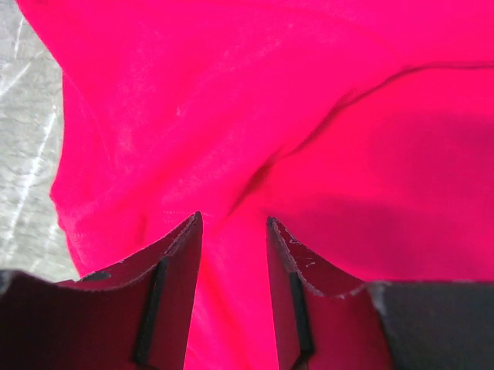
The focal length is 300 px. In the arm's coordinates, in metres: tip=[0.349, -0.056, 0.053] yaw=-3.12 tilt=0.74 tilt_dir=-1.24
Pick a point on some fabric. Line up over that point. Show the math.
Fabric: at (336, 119)
Where the gripper would land: (253, 205)
Offset right in the image: about 0.046 m
Offset up in the image: about 0.051 m
Image right, in the arm's axes = (cos(yaw), sin(yaw)) = (cos(-3.12), sin(-3.12)) = (-1.000, -0.022)
Image up, in the arm's axes = (-sin(yaw), cos(yaw)) = (0.022, -1.000)
Move = offset right * image right + offset up * image up = 0.046 * (-1.000, -0.022) + 0.051 * (0.022, -1.000) = (-0.045, -0.052) m
Goal = tip + move = (0.349, -0.056) + (-0.045, -0.052) = (0.304, -0.108) m
Length of the move = sqrt((-0.045)^2 + (-0.052)^2) = 0.069 m
Already lined up (within 0.02 m)? 0.069 >= 0.02, so no
